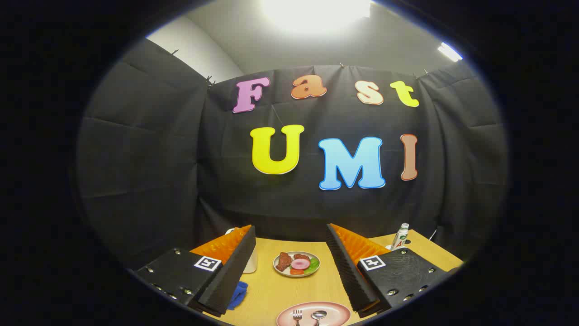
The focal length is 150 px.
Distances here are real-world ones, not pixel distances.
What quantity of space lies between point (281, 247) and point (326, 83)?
3.871 feet

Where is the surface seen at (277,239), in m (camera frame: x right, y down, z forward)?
(-0.098, 0.499, 0.821)

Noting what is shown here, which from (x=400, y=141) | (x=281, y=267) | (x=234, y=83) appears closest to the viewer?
(x=281, y=267)

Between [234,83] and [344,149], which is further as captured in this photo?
[234,83]

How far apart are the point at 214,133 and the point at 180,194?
1.572 ft

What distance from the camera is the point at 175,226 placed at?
0.573 meters

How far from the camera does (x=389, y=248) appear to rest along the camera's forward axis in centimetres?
56.0

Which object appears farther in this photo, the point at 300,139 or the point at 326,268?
the point at 300,139

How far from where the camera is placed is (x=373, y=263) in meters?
0.062

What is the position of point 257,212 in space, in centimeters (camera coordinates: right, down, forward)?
(-21.3, 29.5, 83.5)

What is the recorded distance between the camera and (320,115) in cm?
80.0

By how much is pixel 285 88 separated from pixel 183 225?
1171 millimetres

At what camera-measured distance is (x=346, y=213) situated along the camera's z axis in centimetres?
76.4

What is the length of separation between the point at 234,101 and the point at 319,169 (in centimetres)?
75.0

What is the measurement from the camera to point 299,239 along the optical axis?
80.2 centimetres

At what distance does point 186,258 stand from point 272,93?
39.83 inches

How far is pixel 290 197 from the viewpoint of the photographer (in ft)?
2.659

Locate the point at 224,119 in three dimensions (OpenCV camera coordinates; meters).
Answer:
(-0.459, -0.375, 0.861)

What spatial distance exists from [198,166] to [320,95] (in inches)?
36.72

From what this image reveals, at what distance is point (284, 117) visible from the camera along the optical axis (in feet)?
2.737

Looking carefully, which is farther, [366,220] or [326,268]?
[366,220]

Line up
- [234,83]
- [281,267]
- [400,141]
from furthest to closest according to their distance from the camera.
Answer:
[234,83] → [400,141] → [281,267]

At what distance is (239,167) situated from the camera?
85.3 cm
